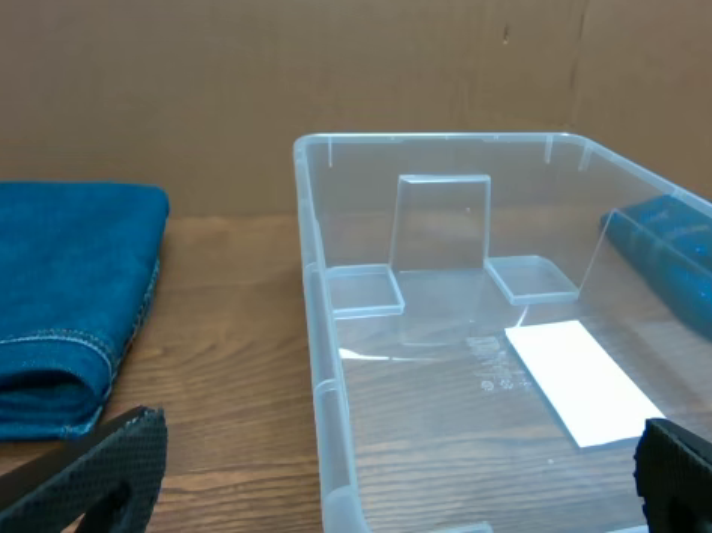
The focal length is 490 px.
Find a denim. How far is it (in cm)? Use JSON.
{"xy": [38, 252], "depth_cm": 38.4}
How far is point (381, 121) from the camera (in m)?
0.58
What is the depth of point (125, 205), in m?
0.45
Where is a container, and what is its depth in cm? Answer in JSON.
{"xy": [482, 234], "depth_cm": 48.7}
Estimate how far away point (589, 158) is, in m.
0.45
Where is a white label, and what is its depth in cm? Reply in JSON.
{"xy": [602, 407], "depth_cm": 34.0}
